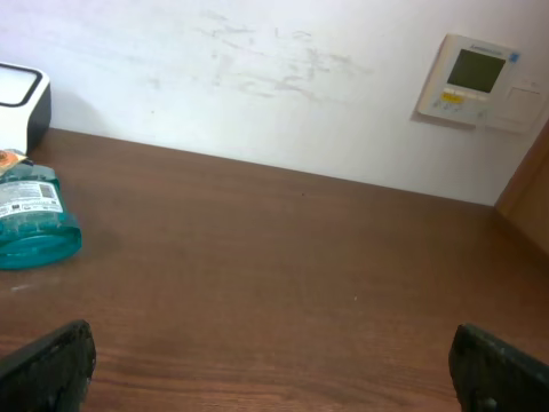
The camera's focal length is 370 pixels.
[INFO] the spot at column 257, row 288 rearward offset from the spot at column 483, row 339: 0.284m
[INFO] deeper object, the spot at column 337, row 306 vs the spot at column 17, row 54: the spot at column 17, row 54
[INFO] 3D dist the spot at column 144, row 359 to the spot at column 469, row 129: 0.634m
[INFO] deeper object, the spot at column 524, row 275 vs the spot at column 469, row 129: the spot at column 469, row 129
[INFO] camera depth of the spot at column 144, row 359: 0.270m
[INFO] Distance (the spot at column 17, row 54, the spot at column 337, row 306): 0.555m
